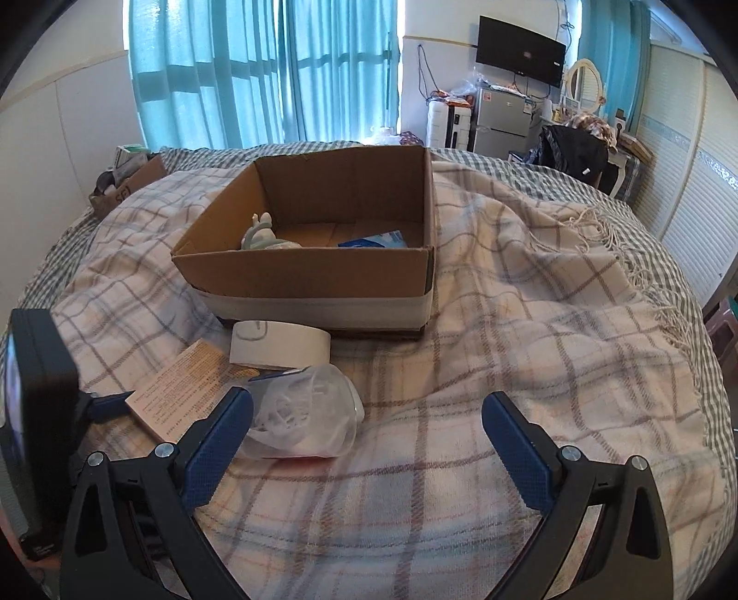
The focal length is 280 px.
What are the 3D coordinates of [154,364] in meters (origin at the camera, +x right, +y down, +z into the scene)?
(-0.212, 0.054, 0.220)

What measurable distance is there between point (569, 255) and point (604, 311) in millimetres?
74

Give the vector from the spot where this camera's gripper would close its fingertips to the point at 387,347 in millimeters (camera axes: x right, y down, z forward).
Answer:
(16, -3, 119)

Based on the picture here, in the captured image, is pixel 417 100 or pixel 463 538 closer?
pixel 463 538

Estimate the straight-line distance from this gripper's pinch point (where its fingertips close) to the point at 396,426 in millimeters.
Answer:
59

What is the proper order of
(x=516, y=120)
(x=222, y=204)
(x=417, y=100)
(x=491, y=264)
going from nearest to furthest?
(x=222, y=204), (x=491, y=264), (x=516, y=120), (x=417, y=100)

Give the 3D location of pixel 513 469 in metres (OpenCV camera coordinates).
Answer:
(0.048, 0.053, 0.074)

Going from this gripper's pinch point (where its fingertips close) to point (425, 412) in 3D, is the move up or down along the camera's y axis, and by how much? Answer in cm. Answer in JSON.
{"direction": "down", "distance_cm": 3.1}

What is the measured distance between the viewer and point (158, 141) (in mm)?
793

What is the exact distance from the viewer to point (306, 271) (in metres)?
0.20

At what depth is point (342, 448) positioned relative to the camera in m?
0.17

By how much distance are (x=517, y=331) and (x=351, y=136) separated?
8.103 feet

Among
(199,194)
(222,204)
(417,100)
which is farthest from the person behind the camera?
(417,100)

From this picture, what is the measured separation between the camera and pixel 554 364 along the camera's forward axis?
163 millimetres

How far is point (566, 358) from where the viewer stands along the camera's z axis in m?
0.16

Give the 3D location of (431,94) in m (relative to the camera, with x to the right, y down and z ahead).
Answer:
(0.485, -1.655, 1.690)

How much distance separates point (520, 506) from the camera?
9.2 cm

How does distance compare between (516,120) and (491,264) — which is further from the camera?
(516,120)

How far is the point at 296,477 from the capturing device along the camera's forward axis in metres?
0.15

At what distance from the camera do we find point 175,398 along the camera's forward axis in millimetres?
181

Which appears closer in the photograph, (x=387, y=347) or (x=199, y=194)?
(x=387, y=347)

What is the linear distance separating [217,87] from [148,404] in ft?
5.34

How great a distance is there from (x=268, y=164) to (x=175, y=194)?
0.30m

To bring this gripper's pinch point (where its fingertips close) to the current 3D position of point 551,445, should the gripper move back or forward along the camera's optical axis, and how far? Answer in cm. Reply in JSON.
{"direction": "back", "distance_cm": 6.3}

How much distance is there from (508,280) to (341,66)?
239.5 cm

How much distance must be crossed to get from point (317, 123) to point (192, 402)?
2.52 metres

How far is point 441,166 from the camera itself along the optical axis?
41.7cm
